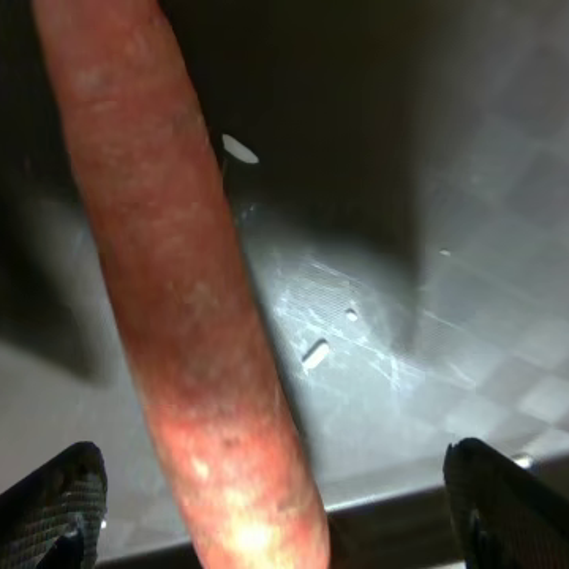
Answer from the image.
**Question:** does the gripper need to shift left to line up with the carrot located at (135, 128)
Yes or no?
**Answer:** yes

